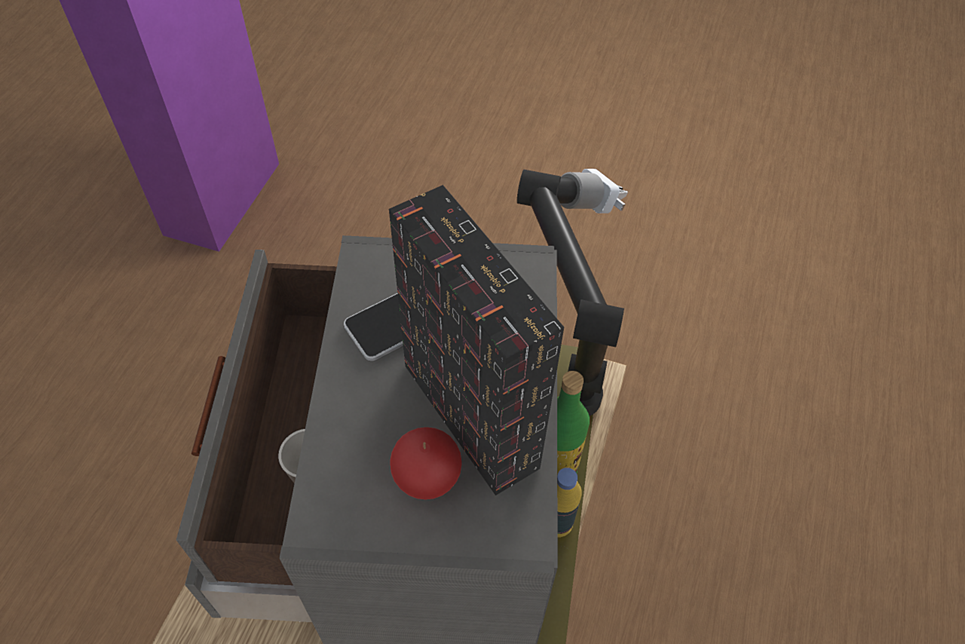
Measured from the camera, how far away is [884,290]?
9.052 ft

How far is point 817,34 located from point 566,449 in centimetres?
297.6

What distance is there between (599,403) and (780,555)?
3.460 feet

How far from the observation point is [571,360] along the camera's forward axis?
143.3 cm

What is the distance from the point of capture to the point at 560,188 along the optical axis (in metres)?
1.398

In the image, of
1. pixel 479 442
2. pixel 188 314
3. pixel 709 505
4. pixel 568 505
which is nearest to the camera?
pixel 479 442

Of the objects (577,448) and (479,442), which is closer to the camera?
(479,442)

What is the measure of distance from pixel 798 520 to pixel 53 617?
196.1 cm

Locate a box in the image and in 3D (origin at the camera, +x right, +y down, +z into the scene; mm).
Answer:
[474,336], at (-7, 13, 730)

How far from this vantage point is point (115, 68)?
2240mm

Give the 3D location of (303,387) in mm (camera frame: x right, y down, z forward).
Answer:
(-248, 91, 1157)

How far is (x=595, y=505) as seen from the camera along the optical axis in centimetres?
230.2

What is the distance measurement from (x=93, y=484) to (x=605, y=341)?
1.735 metres

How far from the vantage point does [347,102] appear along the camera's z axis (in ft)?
10.672

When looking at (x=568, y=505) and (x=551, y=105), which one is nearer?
(x=568, y=505)

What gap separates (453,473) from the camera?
2.854ft

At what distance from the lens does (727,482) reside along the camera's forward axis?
2.350 metres

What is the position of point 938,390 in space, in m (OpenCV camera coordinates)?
(1.385, 0.207, 2.539)
